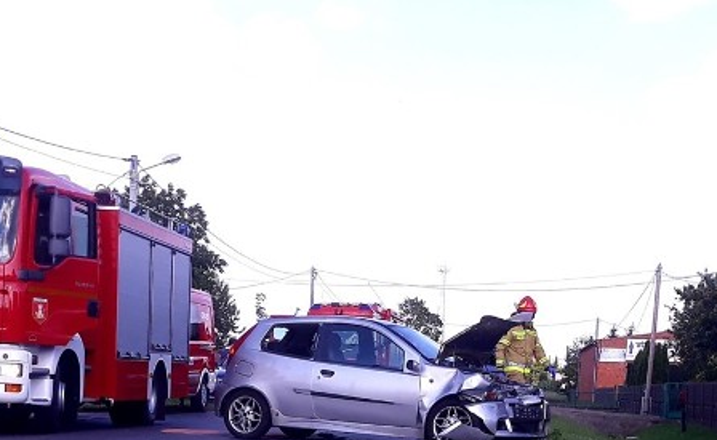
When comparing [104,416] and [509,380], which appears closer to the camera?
[509,380]

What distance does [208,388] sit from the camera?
2910cm

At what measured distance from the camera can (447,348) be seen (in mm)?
17571

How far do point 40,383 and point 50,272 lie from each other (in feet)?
4.57

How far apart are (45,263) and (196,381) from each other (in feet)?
37.9

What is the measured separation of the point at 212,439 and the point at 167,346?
479 centimetres

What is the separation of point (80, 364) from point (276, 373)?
269 cm

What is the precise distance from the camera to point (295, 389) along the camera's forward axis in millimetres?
16632

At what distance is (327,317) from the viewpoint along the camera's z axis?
16750mm

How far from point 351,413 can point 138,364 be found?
15.1 feet

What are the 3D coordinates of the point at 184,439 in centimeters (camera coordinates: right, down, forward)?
(-232, 294, 1685)

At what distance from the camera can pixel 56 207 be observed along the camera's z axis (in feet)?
50.7

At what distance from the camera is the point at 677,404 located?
154 feet

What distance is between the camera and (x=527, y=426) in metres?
16.6

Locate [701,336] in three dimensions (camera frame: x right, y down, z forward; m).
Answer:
(9.31, 3.16, 33.47)

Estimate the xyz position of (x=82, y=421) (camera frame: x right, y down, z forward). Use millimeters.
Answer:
(-4812, 3528, 22121)

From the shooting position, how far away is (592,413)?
2200 inches

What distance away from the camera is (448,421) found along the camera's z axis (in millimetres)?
16167

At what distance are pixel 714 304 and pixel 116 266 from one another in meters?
19.7

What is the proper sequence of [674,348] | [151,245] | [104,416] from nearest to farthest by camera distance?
[151,245] → [104,416] → [674,348]

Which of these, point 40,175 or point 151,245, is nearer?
point 40,175

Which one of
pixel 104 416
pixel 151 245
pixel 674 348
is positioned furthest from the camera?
pixel 674 348
